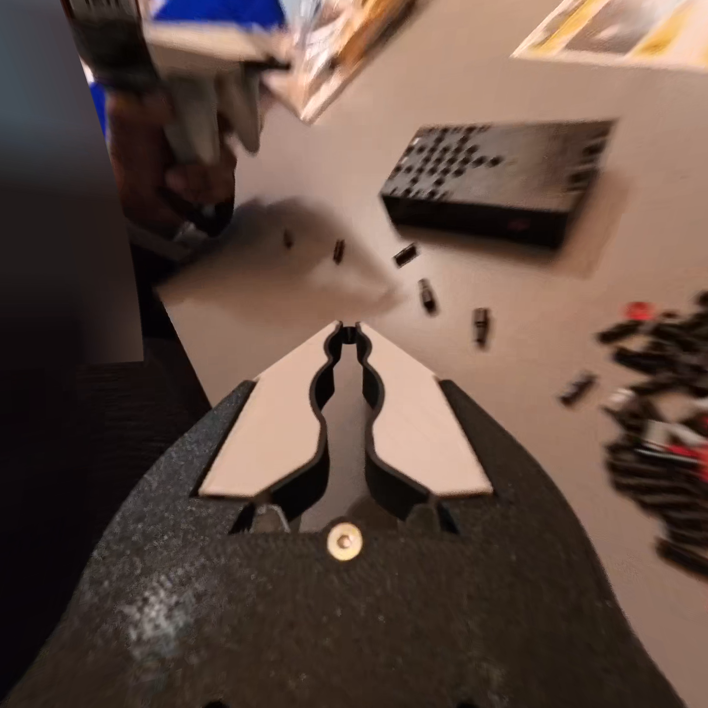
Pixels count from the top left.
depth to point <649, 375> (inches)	4.7
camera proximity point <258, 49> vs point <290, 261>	point <258, 49>
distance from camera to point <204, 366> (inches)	8.9
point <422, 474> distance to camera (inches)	2.7
